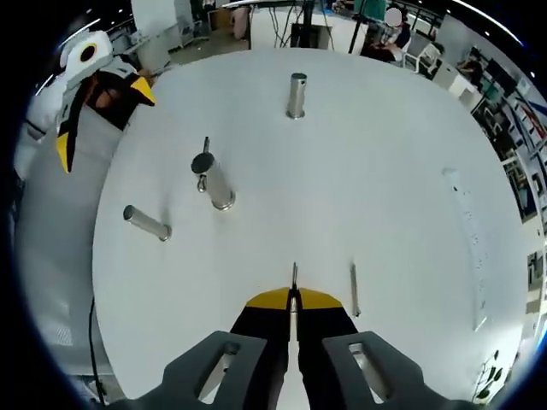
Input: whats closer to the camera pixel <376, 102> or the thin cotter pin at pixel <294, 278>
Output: thin cotter pin at pixel <294, 278>
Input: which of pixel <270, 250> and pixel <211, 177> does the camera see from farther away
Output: pixel <270, 250>
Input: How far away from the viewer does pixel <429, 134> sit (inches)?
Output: 9.8
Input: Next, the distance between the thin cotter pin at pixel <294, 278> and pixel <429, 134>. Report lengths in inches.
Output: 14.1
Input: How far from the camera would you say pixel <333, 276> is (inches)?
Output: 6.2
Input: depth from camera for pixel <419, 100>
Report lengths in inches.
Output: 11.9
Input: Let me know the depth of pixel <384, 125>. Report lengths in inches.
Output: 9.4
